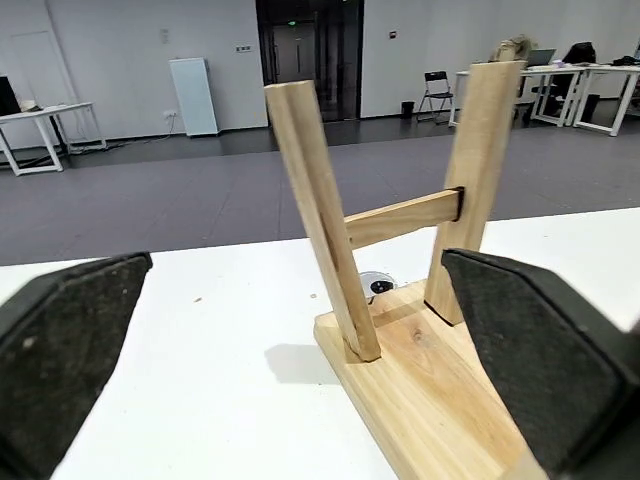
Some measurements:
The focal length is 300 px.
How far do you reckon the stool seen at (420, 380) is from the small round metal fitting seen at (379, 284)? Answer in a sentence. Taking depth into account, the stool seen at (420, 380) and the small round metal fitting seen at (379, 284) are 5.8 inches apart.
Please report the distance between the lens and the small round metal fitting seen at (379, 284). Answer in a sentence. The range from the camera to the small round metal fitting seen at (379, 284) is 14.5 inches.
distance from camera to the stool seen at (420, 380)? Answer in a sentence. The stool seen at (420, 380) appears at a camera distance of 9.1 inches.
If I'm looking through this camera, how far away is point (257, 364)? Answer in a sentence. The distance from the camera to point (257, 364) is 10.8 inches.
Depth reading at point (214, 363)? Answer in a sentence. Measured from the camera, point (214, 363) is 11.0 inches away.
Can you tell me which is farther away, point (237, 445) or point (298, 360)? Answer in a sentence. Measured from the camera, the farther of point (237, 445) and point (298, 360) is point (298, 360).
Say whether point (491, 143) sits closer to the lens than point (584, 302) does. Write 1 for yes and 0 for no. 0
